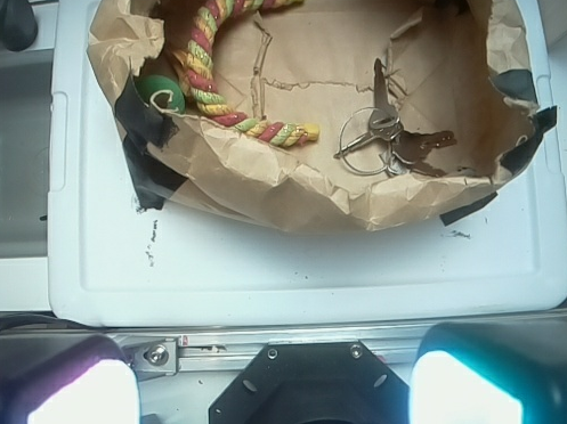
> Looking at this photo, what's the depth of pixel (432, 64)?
29.5 cm
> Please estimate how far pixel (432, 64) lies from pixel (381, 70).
3.9 cm
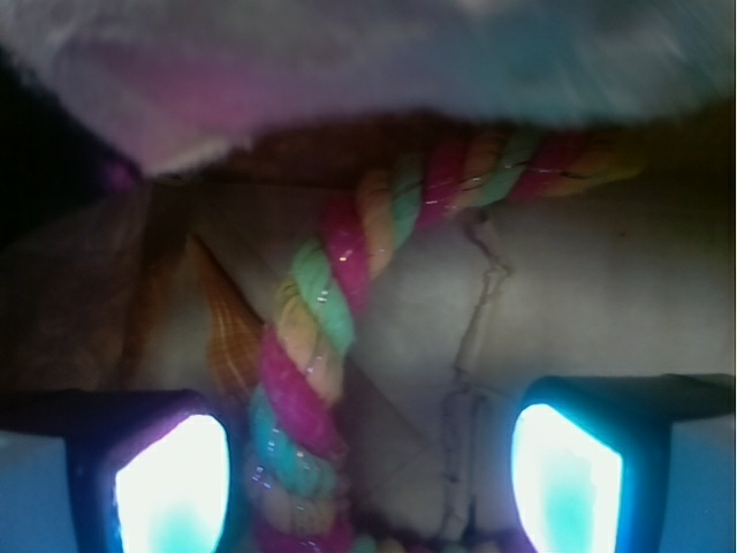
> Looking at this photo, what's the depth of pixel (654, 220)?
11.3 cm
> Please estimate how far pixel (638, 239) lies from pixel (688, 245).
1.7 cm
